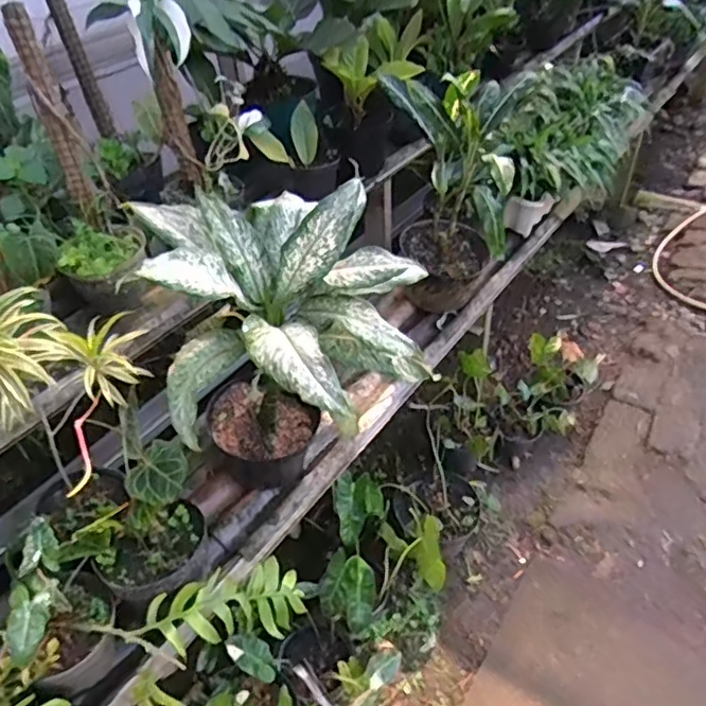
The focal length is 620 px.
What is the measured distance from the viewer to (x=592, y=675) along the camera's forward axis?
1413 mm

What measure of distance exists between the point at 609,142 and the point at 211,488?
6.094ft

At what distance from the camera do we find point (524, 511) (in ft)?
5.776

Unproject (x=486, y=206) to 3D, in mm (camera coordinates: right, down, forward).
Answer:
(339, -374, 1581)

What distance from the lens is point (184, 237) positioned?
1.015 meters

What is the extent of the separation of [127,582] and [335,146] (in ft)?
3.747

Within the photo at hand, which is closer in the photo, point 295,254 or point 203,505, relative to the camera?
point 295,254

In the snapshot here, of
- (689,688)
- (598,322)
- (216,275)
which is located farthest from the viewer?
(598,322)

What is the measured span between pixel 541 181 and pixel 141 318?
1264mm

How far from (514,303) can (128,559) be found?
1.994 meters

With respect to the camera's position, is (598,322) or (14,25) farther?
(598,322)

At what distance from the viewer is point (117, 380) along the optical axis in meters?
1.028

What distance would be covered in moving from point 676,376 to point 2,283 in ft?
6.825

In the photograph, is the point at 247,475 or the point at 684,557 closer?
the point at 247,475

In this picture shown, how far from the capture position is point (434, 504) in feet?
5.325

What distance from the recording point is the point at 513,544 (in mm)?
1696

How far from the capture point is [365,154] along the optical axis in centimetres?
170.5

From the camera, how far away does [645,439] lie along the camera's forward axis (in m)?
1.942

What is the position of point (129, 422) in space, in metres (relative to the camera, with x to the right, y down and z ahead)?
(-0.408, 0.127, 1.133)

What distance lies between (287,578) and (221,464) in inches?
12.42

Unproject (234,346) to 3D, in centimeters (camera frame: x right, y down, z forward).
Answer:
(-19.3, -1.1, 101.4)

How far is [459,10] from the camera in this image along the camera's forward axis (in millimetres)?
1985

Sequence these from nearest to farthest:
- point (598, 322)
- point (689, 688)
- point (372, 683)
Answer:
point (372, 683) → point (689, 688) → point (598, 322)
